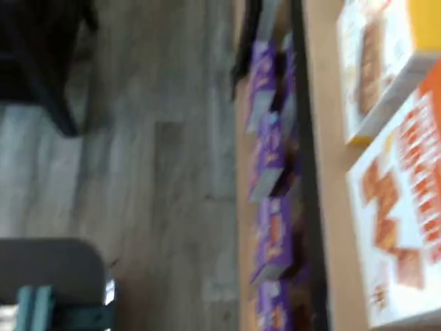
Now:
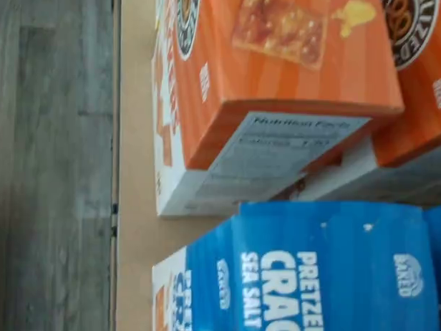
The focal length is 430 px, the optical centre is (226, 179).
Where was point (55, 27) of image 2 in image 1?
[184, 122]
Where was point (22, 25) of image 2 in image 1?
[157, 120]
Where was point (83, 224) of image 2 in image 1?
[210, 308]
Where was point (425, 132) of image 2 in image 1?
out of view
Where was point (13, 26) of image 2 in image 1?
[148, 122]
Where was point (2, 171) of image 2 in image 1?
[139, 254]
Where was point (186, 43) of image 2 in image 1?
out of view
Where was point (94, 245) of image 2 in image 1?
[221, 329]
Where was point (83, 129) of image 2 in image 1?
[209, 213]
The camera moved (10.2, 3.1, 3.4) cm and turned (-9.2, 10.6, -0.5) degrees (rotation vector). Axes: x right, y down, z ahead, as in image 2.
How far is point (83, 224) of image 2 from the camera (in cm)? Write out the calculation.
Same point in image 1: (210, 308)
Lens distortion: small
Corrected for the turn = (210, 308) rotated by (9.2, -10.6, 0.5) degrees = (130, 237)
Parallax in x = 130 - 83 = 47 px
Pixels from centre = 130 - 226 = -96 px
Depth = (focal length × move right - pixels from centre × move ahead) / parallax = (430 × 10.2 - (-96) × 3.4) / 47 = (4386 - (-326.4)) / 47 = 4712.4 / 47 = 100.3 cm
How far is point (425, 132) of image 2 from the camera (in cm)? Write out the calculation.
Same point in image 1: out of view, so can't triangulate
Depth by eye ≈ 21.1 cm
